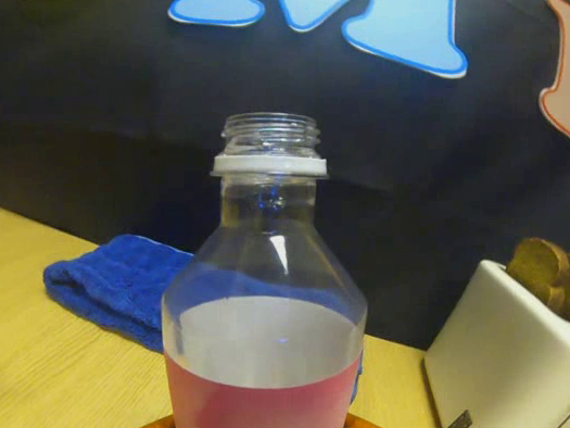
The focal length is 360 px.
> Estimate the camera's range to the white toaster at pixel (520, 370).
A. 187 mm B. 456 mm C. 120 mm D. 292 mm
A
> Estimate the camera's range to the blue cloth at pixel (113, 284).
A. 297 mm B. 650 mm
A
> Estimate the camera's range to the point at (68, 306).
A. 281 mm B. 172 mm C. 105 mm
A
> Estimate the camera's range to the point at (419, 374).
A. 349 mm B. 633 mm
A
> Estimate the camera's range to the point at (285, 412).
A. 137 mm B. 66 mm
B
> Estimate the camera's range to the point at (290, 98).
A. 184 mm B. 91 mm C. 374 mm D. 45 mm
C
